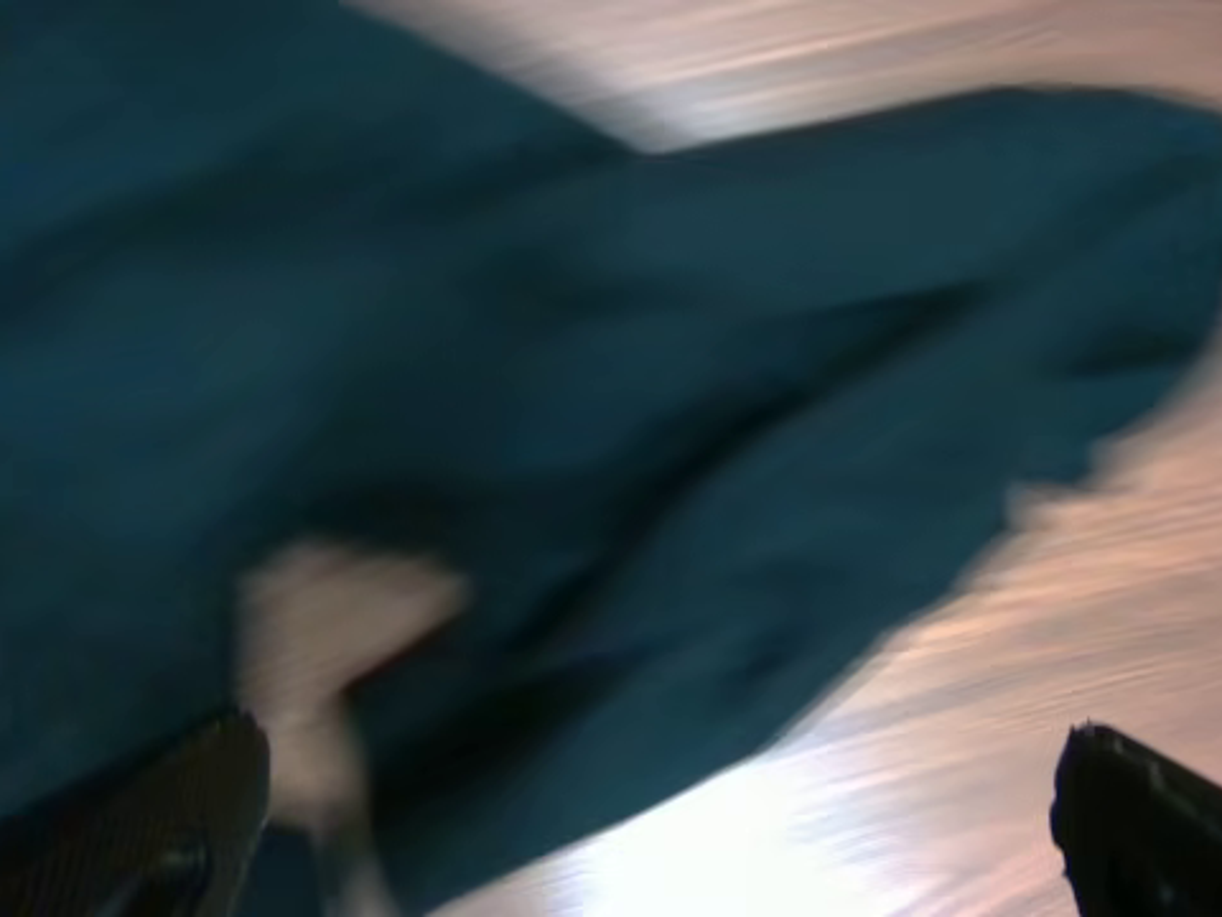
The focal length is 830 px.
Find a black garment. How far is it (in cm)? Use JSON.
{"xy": [299, 294], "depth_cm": 31.0}
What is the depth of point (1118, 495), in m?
0.384
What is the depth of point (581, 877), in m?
0.363
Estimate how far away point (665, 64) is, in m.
0.337
